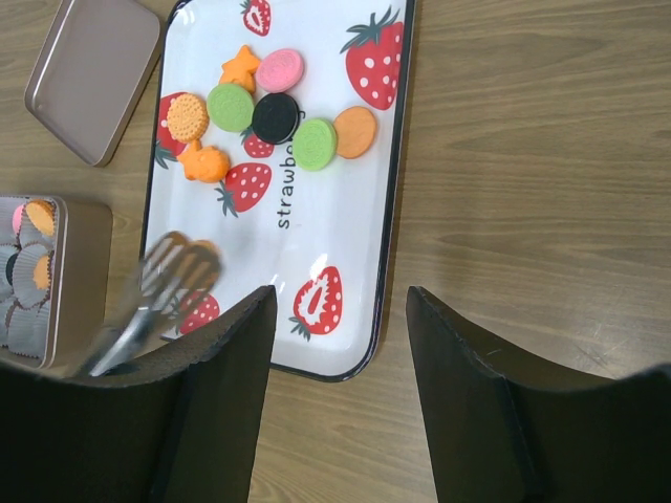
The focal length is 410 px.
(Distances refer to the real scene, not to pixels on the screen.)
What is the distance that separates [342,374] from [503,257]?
152 millimetres

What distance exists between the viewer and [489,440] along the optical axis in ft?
0.242

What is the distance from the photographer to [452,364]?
97mm

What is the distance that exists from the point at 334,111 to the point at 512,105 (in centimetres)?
14.1

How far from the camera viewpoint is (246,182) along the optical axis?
0.386m

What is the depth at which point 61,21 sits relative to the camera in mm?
523

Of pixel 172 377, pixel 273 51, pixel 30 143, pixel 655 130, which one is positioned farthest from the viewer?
pixel 30 143

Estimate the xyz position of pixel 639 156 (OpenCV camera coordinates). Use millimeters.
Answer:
(194, -64, 264)

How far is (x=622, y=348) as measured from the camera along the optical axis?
26.5 cm

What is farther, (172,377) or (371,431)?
(371,431)

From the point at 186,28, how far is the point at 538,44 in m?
0.337

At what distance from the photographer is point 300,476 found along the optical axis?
0.357 metres

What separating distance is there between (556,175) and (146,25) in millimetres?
455

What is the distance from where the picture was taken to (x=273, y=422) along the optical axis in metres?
0.369

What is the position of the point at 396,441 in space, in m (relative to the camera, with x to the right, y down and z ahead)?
(0.045, 0.148, 0.324)

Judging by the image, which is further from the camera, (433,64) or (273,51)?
(273,51)

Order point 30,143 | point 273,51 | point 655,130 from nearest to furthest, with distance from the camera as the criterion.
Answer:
point 655,130, point 273,51, point 30,143

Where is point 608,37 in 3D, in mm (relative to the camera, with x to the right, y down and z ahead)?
(181, -147, 273)

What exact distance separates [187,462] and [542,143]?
0.298 m

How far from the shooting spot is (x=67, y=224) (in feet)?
1.371

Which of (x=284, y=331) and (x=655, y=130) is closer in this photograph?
(x=655, y=130)

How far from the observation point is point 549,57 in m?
0.287

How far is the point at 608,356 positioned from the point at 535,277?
0.068 m
